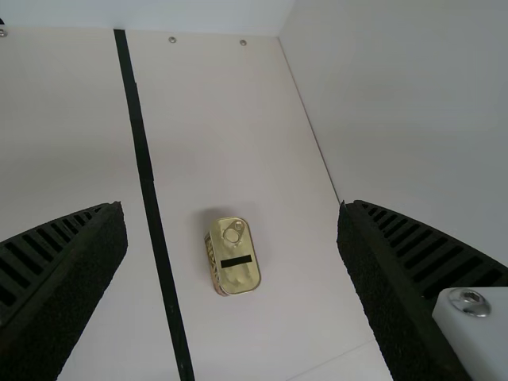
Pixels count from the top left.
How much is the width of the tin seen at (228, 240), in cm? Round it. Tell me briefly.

In reality, the tin seen at (228, 240) is 6 cm wide.

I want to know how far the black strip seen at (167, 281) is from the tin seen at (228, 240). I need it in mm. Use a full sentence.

A straight line from the black strip seen at (167, 281) to the tin seen at (228, 240) would be 98 mm long.

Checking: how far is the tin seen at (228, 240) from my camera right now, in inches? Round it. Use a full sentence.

The tin seen at (228, 240) is at a depth of 16 in.

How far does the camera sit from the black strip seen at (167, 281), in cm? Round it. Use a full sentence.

The depth of the black strip seen at (167, 281) is 41 cm.

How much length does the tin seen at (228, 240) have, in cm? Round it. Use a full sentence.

Based on the photo, the length of the tin seen at (228, 240) is estimated at 10 cm.

